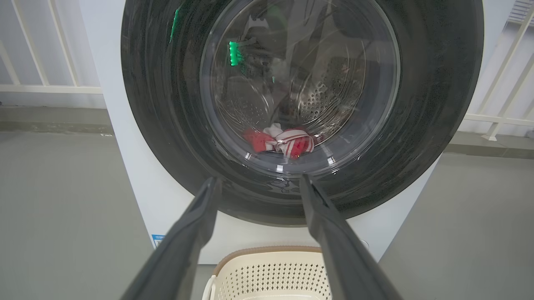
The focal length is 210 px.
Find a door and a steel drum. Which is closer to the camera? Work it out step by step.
Door: pixel (434, 104), depth ~ 26.9 cm
Steel drum: pixel (318, 102), depth ~ 37.2 cm
Comparison: 26.9 < 37.2
Closer: door
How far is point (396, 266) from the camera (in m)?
0.531
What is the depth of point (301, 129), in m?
0.410
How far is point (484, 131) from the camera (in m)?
1.120
